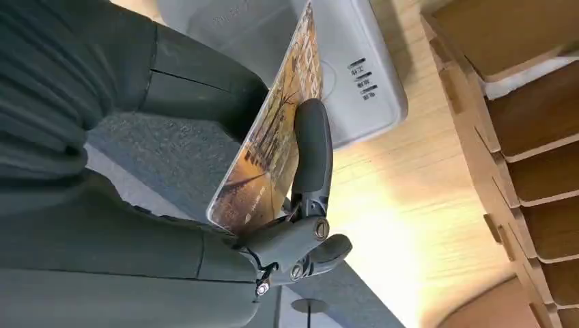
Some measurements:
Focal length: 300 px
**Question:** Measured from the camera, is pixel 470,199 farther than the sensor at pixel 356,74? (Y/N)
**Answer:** Y

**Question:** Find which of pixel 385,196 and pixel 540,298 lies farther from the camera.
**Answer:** pixel 385,196

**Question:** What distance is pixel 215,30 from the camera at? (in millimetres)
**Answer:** 142

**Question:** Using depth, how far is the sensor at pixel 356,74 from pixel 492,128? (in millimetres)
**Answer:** 66

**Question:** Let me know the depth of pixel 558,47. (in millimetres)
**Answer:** 96

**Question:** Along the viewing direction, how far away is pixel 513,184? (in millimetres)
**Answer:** 120

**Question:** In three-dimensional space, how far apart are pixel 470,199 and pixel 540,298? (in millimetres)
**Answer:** 128

